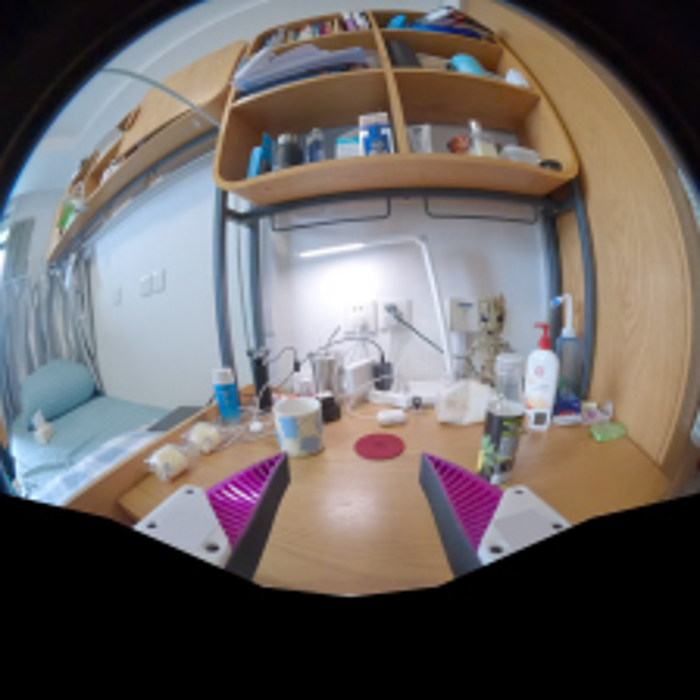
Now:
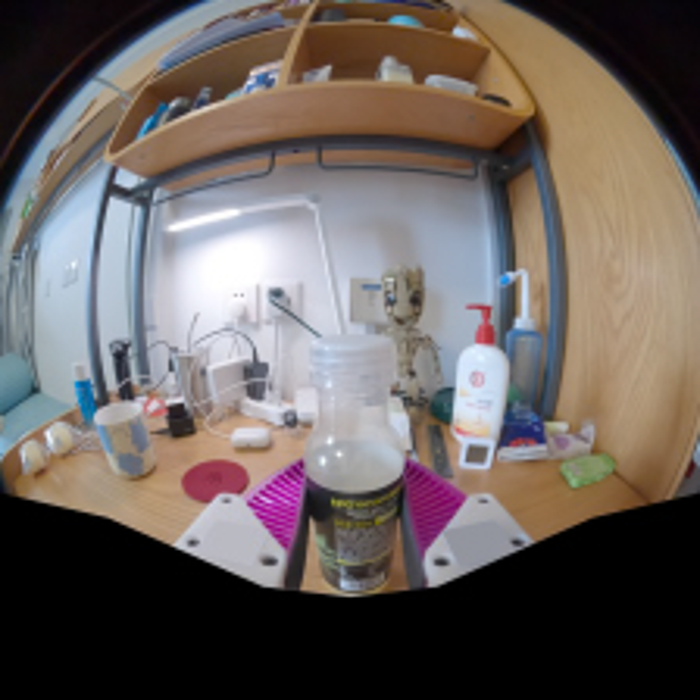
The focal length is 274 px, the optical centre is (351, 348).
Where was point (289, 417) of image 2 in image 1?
[416, 401]
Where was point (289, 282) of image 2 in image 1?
[400, 300]
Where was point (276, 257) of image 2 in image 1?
[388, 280]
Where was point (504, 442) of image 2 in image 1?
[556, 412]
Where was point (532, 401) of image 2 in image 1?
[573, 385]
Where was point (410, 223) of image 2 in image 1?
[487, 253]
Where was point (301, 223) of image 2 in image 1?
[408, 253]
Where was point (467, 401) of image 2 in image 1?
[533, 386]
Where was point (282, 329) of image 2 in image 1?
[396, 336]
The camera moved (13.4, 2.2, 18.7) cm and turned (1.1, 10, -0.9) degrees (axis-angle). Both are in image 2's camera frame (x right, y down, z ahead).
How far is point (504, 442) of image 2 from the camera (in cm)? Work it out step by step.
In image 1: (556, 412)
Lens distortion: too large to triangulate
Depth by eye ≈ 31.6 cm
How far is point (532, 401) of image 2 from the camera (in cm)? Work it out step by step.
In image 1: (573, 385)
Lens distortion: too large to triangulate
Depth by eye ≈ 39.3 cm
